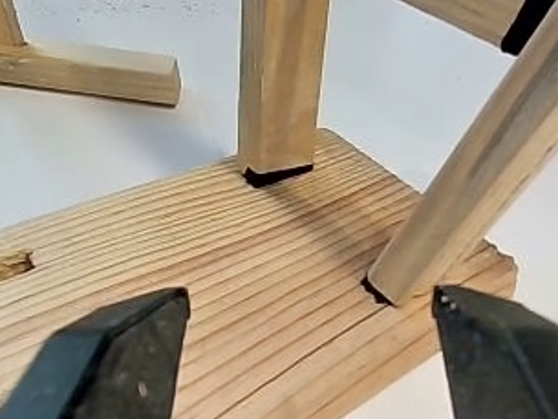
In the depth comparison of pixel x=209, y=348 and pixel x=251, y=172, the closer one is pixel x=209, y=348.
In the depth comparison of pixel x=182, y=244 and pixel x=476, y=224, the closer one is pixel x=476, y=224.
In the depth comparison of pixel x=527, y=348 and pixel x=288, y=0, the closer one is pixel x=527, y=348.
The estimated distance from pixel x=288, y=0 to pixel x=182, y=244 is 0.103 meters.
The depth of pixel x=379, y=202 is 0.244 meters.
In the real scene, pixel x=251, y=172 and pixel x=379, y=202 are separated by 0.058 meters, point to point.
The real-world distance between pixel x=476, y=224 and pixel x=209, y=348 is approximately 0.094 meters.
